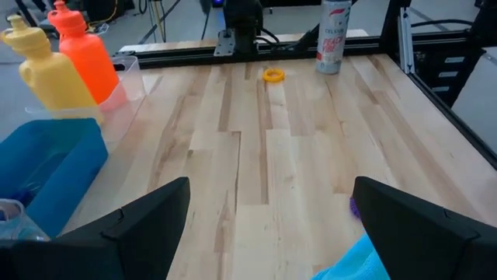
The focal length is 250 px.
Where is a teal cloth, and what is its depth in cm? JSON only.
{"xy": [359, 265], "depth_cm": 24.0}
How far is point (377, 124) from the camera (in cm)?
43.7
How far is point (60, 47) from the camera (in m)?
0.445
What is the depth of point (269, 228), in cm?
30.9
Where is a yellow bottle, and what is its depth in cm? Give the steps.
Position in the image: (52, 78)
Edge pixels: (26, 82), (62, 53)
Size in pixels = sqrt((62 - 26)^2 + (82 - 53)^2) = 46 px
Actual size ≈ 6.8 cm
Depth = focal length * actual size / size in pixels = 250 * 6.8 / 46 = 37.0 cm
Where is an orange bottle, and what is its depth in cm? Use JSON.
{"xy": [81, 46], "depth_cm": 44.4}
